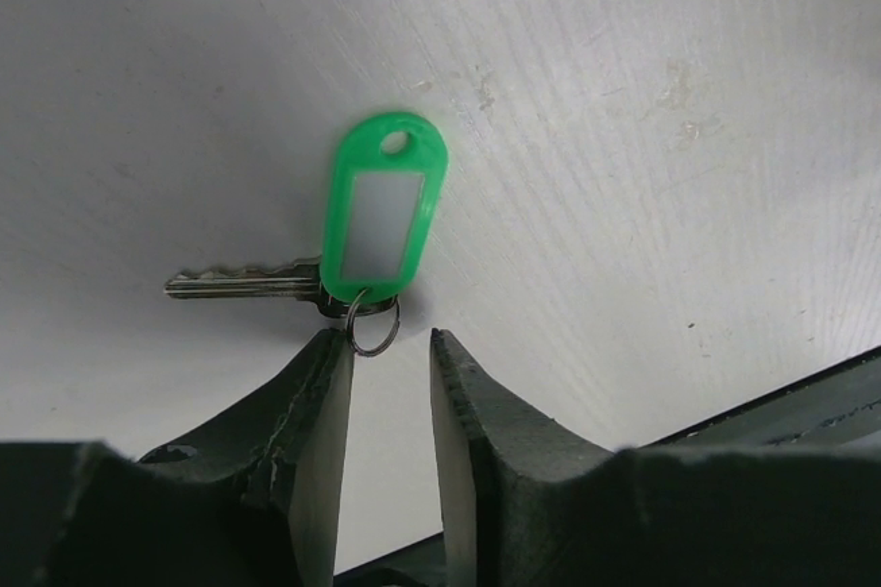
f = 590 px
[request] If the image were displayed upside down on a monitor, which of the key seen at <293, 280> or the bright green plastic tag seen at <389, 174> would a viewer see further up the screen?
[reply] the key
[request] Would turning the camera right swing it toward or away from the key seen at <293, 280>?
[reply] away from
